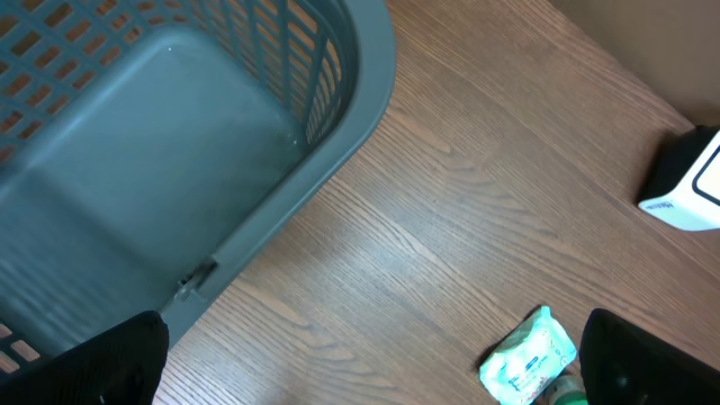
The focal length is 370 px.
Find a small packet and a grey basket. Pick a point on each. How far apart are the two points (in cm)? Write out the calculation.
Small packet: at (533, 354), depth ≈ 44.8 cm
Grey basket: at (191, 106), depth ≈ 43.5 cm
Gap in the image plane ≈ 51.5 cm
Depth gap = 44.8 - 43.5 = 1.3 cm
Straight-line distance = sqrt(gap in the image plane^2 + depth gap^2) = sqrt(51.5^2 + 1.3^2) = 51.5 cm
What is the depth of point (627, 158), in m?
0.507
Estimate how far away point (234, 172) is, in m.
0.436
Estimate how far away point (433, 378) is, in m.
0.458
